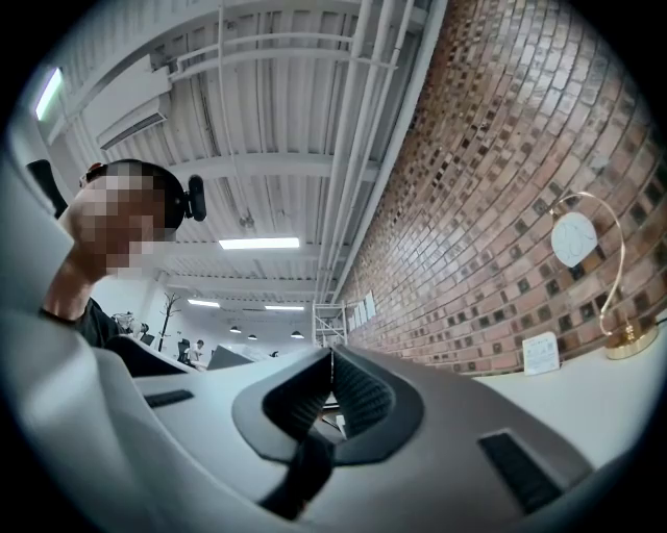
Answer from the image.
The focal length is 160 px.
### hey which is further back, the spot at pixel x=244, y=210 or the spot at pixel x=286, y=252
The spot at pixel x=286, y=252.

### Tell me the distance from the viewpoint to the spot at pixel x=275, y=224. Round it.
Approx. 2.5 metres.

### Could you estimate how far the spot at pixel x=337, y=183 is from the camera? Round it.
Approx. 1.7 metres.

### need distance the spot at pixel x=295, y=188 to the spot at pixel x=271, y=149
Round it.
Approx. 0.6 metres.

